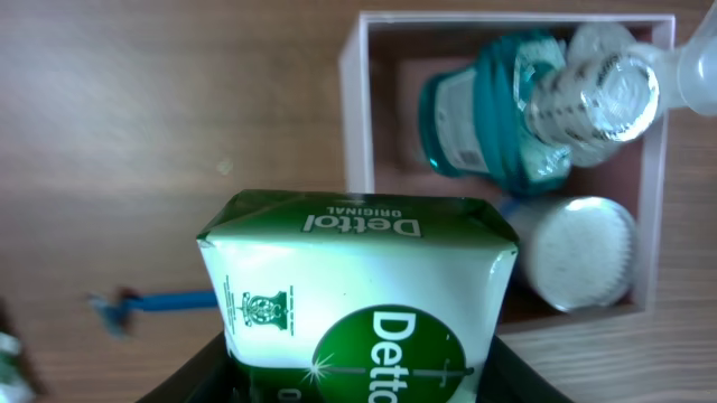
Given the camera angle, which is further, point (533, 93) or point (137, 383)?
point (137, 383)

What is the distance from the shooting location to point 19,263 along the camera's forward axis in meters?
0.263

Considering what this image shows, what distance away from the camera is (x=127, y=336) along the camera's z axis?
28.1cm

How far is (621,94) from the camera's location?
0.404 ft

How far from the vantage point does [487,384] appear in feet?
0.221

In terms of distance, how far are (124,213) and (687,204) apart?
49.5 centimetres

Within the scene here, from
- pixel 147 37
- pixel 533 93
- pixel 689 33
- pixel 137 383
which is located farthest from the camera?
pixel 689 33

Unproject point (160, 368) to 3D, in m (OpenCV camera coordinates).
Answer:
(-0.158, 0.133, 0.289)

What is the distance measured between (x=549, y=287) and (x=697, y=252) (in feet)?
0.771

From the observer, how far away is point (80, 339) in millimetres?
276

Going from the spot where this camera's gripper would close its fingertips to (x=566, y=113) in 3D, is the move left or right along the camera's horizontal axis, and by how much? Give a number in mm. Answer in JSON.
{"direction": "right", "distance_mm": 76}

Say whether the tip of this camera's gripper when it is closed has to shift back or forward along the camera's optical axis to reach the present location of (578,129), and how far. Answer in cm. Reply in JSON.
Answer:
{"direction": "forward", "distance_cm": 3.4}

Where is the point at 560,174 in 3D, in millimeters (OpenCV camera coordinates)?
(96, -14, 171)

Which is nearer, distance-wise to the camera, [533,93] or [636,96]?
[636,96]

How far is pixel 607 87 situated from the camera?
0.400 ft

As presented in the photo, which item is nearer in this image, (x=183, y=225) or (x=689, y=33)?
(x=183, y=225)

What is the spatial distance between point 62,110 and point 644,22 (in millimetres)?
385

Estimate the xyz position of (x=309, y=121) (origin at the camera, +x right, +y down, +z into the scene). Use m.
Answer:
(-0.038, -0.063, 0.281)

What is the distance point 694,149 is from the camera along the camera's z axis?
1.106ft

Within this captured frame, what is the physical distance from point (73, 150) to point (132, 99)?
0.056 m

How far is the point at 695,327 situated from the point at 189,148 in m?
0.505

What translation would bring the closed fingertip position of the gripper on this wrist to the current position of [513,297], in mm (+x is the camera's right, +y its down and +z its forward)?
(120, 39, 182)

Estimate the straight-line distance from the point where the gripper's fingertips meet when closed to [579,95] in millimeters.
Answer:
108

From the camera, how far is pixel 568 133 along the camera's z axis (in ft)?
0.443

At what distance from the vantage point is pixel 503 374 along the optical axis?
63mm

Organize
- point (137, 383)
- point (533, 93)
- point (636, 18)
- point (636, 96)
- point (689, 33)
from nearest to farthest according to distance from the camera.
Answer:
point (636, 96)
point (533, 93)
point (636, 18)
point (137, 383)
point (689, 33)

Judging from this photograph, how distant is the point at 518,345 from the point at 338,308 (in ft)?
1.093
